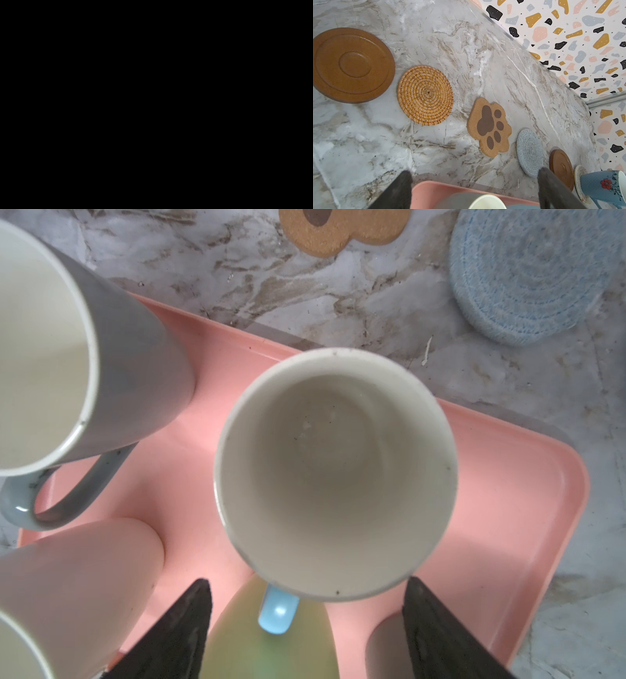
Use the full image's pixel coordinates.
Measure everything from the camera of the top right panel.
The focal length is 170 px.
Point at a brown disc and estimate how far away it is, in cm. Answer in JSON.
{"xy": [349, 64], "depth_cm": 24.8}
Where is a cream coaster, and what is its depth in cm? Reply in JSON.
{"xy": [580, 183], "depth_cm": 52.9}
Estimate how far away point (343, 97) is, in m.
0.229
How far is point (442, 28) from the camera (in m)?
0.394
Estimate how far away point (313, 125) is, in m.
0.210
